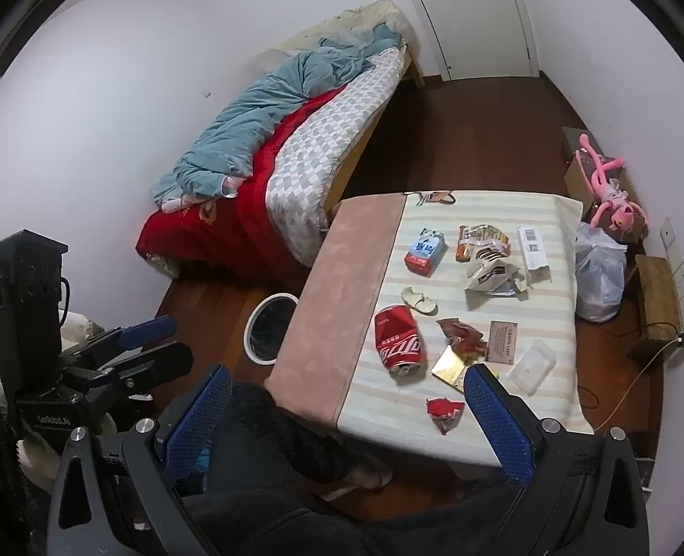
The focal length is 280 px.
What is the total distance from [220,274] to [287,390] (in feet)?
4.405

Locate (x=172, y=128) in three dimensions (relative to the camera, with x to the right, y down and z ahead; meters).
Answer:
(-1.341, -1.187, 1.668)

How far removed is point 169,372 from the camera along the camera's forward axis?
122mm

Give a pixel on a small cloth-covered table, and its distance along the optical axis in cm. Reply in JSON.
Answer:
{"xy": [350, 268], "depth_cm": 63.4}

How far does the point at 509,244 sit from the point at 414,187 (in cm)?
92.2

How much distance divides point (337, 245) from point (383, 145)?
1282 mm

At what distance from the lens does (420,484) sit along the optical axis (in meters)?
0.649

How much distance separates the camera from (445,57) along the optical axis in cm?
174.1

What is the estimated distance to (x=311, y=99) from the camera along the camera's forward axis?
1368 mm

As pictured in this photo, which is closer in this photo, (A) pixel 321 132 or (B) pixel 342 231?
(B) pixel 342 231

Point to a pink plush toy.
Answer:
(614,200)

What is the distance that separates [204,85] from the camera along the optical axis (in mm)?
1809

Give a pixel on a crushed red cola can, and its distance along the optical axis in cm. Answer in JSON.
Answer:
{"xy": [398, 341], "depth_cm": 44.1}

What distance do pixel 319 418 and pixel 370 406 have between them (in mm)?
104

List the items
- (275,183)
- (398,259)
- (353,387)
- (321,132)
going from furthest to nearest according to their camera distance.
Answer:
(321,132), (275,183), (398,259), (353,387)

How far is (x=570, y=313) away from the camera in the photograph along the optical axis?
1.200 ft

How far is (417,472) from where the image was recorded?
0.675 meters

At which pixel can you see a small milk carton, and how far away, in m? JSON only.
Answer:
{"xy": [424, 251], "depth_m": 0.530}

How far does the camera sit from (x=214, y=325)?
1.443 meters

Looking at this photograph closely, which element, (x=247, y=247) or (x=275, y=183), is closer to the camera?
(x=275, y=183)

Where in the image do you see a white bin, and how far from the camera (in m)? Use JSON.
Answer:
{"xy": [271, 329], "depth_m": 0.998}

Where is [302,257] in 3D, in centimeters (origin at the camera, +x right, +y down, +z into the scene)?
(-14.5, -7.5, 101.6)

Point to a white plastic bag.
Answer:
(600, 277)
